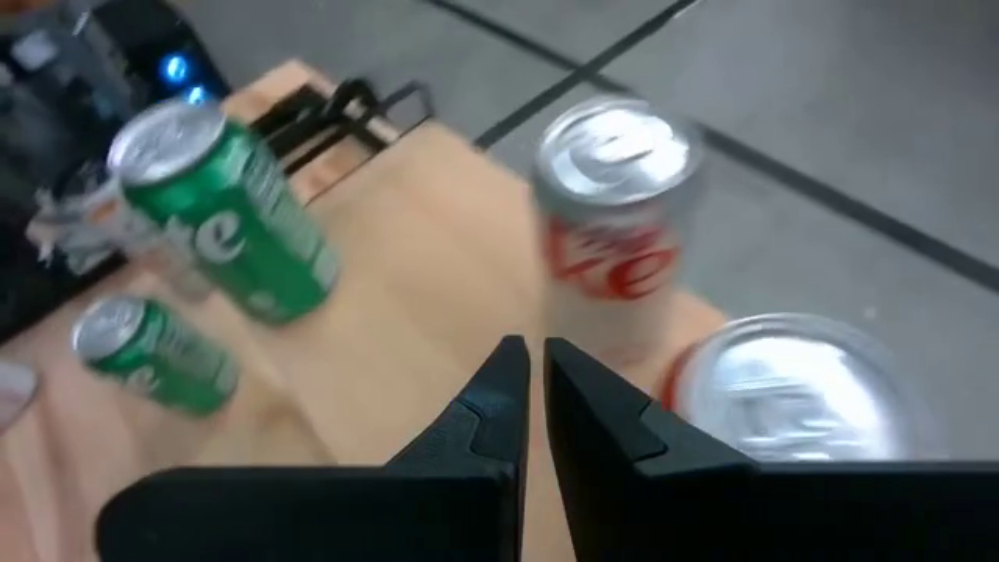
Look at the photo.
Question: If the green can seen at (199, 172) were mistakenly moved to exactly where the Diet Coke can seen at (618, 153) is, would it shift to the left or right?
Answer: right

Question: If the arm must stay on the far side of the Diet Coke can seen at (618, 153) from the green can seen at (199, 172), which side of the Diet Coke can seen at (618, 153) should it be on, right or left?
Answer: right

